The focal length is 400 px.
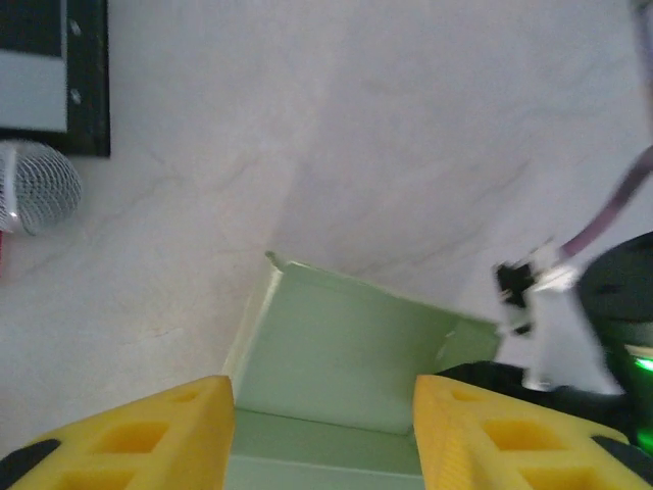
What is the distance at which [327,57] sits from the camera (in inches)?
12.96

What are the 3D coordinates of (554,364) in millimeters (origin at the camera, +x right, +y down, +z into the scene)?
(115, 58, 195)

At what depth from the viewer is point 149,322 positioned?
0.253 meters

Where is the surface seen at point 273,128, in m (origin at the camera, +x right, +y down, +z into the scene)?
(-0.035, -0.089, 0.303)

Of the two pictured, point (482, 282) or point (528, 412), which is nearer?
point (528, 412)

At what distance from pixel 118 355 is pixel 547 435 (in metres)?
0.244

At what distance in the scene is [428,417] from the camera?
3.26 inches

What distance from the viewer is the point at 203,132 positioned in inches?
11.10

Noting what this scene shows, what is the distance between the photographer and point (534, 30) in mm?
439

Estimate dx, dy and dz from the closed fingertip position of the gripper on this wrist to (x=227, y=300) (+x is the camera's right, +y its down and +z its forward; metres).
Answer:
(-0.065, 0.002, 0.181)

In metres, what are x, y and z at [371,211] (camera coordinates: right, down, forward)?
(0.042, -0.028, 0.327)

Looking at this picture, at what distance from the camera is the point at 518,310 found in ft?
0.718

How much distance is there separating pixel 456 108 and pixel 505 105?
67 millimetres

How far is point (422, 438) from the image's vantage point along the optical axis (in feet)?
0.288

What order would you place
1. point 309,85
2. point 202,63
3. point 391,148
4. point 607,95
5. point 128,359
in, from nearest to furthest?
point 128,359, point 202,63, point 309,85, point 391,148, point 607,95

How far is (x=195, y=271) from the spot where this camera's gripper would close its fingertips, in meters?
0.196

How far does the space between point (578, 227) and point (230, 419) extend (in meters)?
0.449

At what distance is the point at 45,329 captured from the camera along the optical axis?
23.1 cm

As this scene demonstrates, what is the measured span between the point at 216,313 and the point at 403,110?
23.4 cm

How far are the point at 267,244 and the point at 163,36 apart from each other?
0.163 metres

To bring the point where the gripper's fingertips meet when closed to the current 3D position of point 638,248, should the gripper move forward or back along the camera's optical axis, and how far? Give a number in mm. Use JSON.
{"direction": "forward", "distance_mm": 42}

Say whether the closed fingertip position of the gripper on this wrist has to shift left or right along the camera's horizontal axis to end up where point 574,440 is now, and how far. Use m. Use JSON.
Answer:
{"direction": "right", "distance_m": 0.039}

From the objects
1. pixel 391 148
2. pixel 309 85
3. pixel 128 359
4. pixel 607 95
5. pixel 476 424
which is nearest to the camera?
pixel 476 424

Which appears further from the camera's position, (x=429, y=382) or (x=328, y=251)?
(x=328, y=251)

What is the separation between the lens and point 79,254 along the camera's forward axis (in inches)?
9.56

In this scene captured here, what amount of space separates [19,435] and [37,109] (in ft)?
0.585
